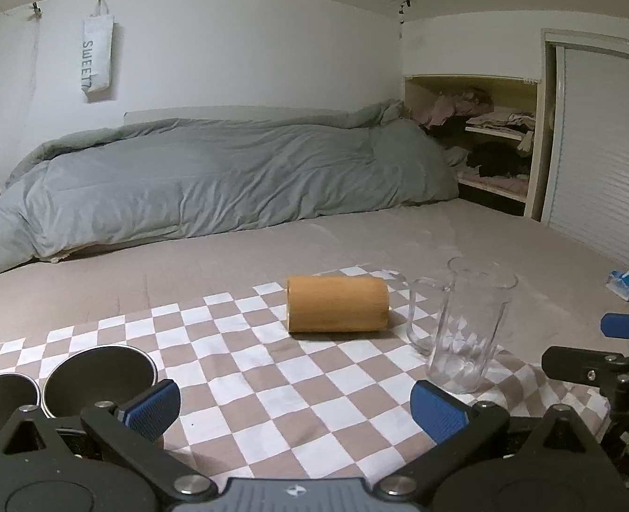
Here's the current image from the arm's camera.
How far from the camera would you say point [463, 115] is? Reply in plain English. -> Close to 156.8 centimeters.
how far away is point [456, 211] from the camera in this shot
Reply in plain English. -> Maybe 134.8 centimeters.
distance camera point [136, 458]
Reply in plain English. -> It's about 6.1 centimeters away.
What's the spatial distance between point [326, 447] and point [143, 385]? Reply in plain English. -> approx 16.0 centimeters
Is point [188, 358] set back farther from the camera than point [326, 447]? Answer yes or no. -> yes
